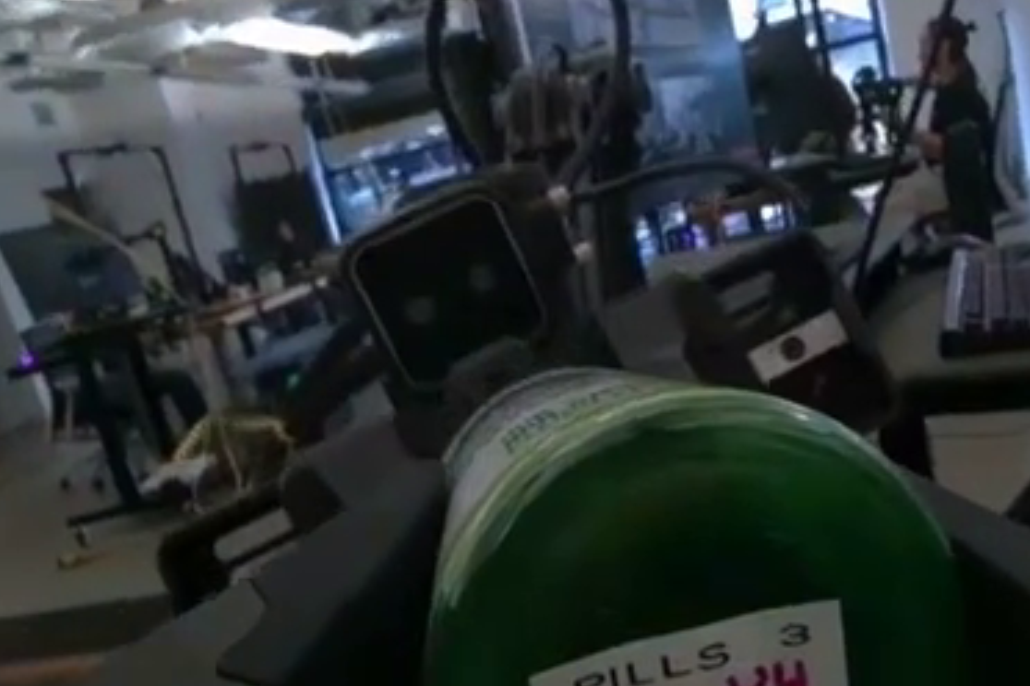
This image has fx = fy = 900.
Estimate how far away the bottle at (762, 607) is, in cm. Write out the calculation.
Actual size ≈ 4.6 cm
Edges: (433, 607), (959, 607)
Size in the image = 959 − 433 = 526 px
Depth = focal length × actual size / size in the image = 900 × 4.6 / 526 = 7.9 cm
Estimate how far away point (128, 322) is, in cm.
412.3
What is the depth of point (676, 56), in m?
1.33
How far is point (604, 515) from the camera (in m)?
0.07
